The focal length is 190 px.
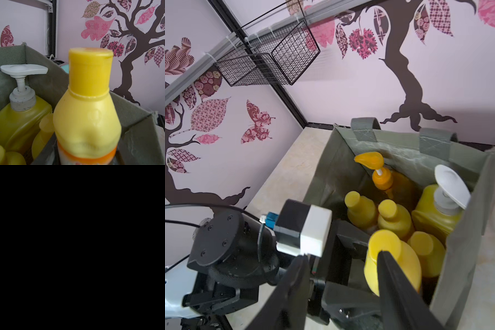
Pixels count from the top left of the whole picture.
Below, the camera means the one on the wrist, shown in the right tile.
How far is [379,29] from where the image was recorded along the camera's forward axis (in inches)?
17.42

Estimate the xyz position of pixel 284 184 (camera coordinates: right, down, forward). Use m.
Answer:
(-0.185, 0.074, 0.795)

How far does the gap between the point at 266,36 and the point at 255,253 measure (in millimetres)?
662

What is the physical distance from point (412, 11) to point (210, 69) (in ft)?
2.23

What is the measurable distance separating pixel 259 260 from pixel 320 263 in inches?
2.82

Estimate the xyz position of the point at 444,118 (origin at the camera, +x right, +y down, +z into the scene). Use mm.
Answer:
(344, -130, 525)

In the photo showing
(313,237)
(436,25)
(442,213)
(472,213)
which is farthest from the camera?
(436,25)

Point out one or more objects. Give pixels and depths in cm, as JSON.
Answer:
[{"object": "yellow pump bottle", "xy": [436, 211], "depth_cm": 26.4}, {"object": "orange pump bottle", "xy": [386, 176], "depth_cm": 33.0}]

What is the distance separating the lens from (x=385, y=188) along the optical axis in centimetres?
33.8

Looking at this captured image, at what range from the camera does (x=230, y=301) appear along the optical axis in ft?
0.83

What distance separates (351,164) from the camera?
36.9 cm

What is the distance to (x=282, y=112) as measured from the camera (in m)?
0.93

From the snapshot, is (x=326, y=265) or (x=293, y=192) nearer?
(x=326, y=265)

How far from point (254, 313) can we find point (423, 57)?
78.5 cm

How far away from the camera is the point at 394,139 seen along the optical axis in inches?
11.12

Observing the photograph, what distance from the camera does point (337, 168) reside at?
0.35 meters

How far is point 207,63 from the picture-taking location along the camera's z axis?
0.66 meters

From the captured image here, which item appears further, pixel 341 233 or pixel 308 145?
pixel 308 145
